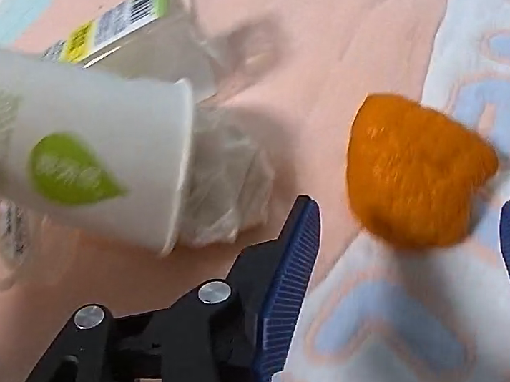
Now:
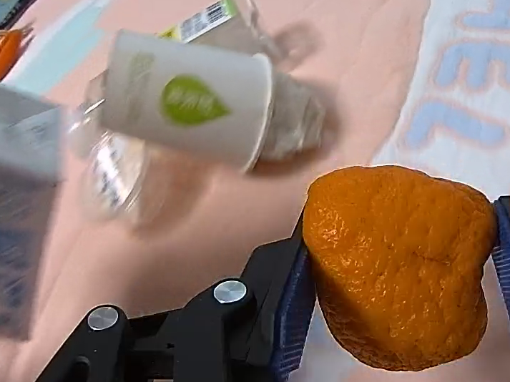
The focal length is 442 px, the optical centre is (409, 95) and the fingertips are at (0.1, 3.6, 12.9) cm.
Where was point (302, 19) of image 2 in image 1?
[271, 10]
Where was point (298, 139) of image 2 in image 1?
[230, 226]
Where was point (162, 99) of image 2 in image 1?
[31, 165]
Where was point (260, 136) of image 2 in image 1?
[172, 223]
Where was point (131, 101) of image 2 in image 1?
out of view
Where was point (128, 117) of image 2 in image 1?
out of view
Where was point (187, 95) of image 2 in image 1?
[62, 165]
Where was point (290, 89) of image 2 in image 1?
[222, 142]
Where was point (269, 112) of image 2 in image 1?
[184, 188]
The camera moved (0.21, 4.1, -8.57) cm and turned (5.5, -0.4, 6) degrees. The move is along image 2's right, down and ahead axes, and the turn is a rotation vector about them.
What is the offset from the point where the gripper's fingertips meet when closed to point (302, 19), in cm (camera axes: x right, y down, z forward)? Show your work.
Match in image 1: (271, 10)
Lens distortion: small
Without the rotation = (271, 10) rotated by (-5.5, 0.4, -6) degrees = (270, 68)
Disparity in y = 68 - 19 = 49 px
Pixels from centre = 68 - 95 = -27 px
Depth = (focal length * move down - pixels from centre * move ahead) / disparity = (442 * 4.1 - (-27) * (-8.57)) / 49 = (1812.2 - 231.39) / 49 = 1580.81 / 49 = 32.3 cm
Right of the camera: about -8.1 cm
Down from the camera: about -5.7 cm
From the fingertips = (right, down, depth) - fingertips = (-8.1, -5.7, 32.3) - (0.1, 3.6, 12.9) = (-8.2, -9.3, 19.4) cm
Between the fingers? no
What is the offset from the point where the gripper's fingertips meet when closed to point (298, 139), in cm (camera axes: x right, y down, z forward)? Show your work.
Match in image 1: (230, 226)
Lens distortion: large, but it mostly cancels out here
Without the rotation = (230, 226) rotated by (-5.5, 0.4, -6) degrees = (245, 292)
Disparity in y = 292 - 139 = 153 px
Pixels from centre = 292 - 95 = 197 px
Depth = (focal length * move down - pixels from centre * move ahead) / disparity = (442 * 4.1 - 197 * (-8.57)) / 153 = (1812.2 - (-1688.29)) / 153 = 3500.49 / 153 = 22.9 cm
Right of the camera: about -5.9 cm
Down from the camera: about 2.3 cm
From the fingertips = (right, down, depth) - fingertips = (-5.9, 2.3, 22.9) - (0.1, 3.6, 12.9) = (-6.0, -1.3, 10.0) cm
Between the fingers? no
